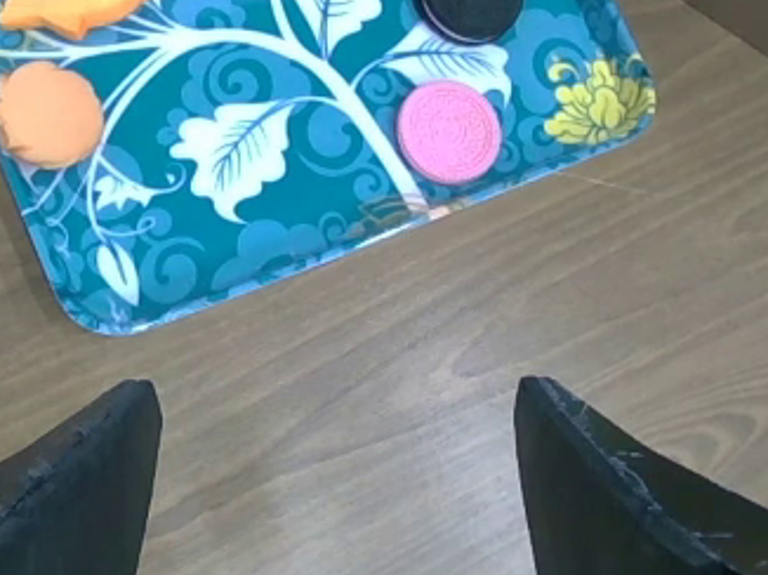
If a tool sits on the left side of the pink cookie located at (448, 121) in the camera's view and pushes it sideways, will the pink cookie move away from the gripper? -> yes
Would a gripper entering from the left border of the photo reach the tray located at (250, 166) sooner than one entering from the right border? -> yes
